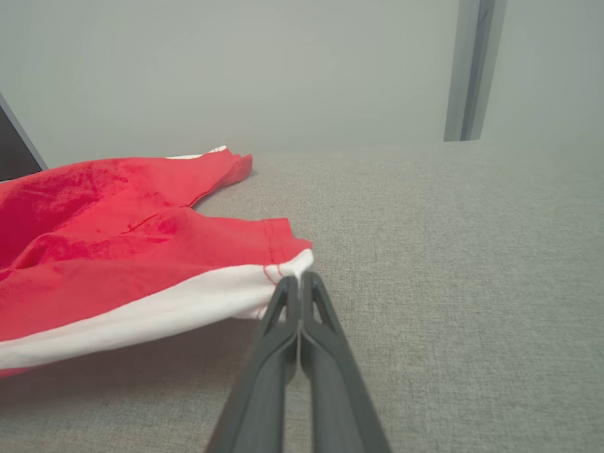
(1) What's the distance from my viewpoint to the spot at (332, 23) (mm)?
Solution: 555 mm.
(2) How far away from the viewer does the spot at (395, 359) sit (mm)?
Solution: 151 mm.
(3) Can you tell how far the spot at (585, 244) is from the camera (mm)?
Solution: 199 mm.
(4) what depth is the spot at (109, 437) at
(Unit: mm)
Solution: 138 mm.
(5) What's the camera's distance to the spot at (31, 54) (mm)?
Solution: 652 mm.
